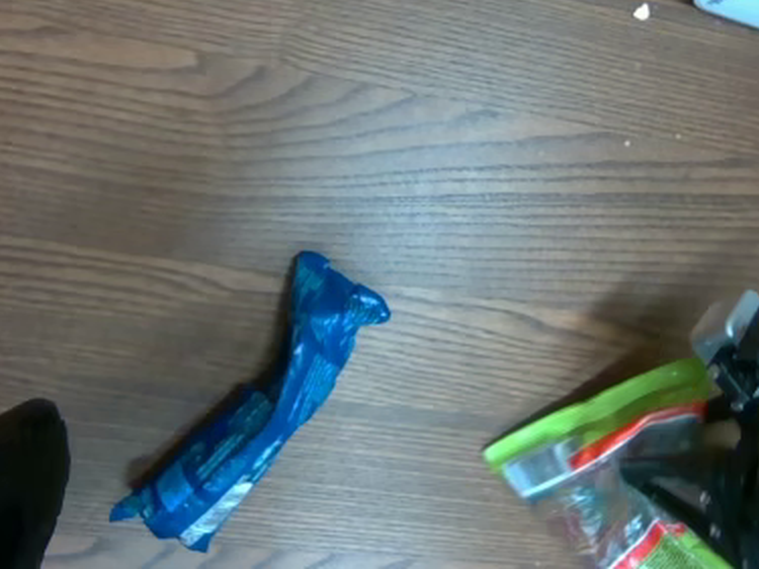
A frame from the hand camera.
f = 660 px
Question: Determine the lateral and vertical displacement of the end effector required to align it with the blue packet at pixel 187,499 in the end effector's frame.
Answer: left 11.4 cm / down 21.5 cm

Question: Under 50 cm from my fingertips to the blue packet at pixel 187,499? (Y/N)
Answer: Y

